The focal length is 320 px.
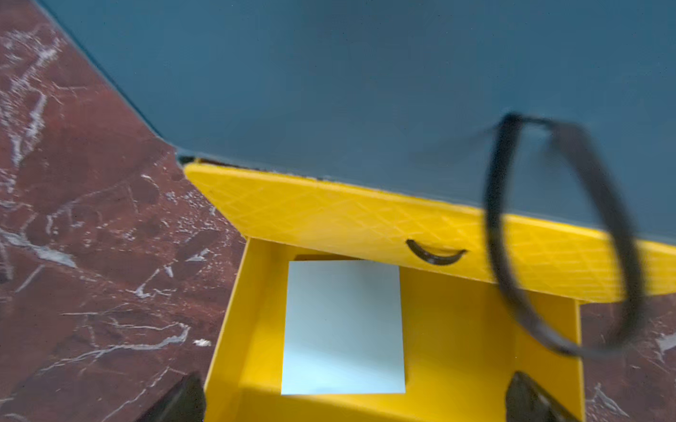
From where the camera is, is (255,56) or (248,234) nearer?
(255,56)

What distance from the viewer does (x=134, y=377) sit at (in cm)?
22.0

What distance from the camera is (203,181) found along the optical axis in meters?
0.112

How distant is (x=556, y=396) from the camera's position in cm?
16.9

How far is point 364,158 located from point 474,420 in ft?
0.651

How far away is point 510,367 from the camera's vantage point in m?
0.211

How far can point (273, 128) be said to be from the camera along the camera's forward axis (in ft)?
0.264

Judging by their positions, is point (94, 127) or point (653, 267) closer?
point (653, 267)

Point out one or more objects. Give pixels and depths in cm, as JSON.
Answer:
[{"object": "tray", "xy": [342, 327], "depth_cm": 21.2}]

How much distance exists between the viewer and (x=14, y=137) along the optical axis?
0.940ft

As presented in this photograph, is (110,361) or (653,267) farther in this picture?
(110,361)

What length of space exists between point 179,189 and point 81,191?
0.076 metres

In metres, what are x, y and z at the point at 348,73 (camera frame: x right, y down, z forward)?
(0.002, -0.024, 0.060)

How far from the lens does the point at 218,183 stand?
0.111 metres

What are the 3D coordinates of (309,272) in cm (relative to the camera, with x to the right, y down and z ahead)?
(-1.9, 3.9, 22.4)

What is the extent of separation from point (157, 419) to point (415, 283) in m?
0.182

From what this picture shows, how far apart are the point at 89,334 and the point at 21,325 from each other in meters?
0.048

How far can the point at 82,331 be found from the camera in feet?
0.755
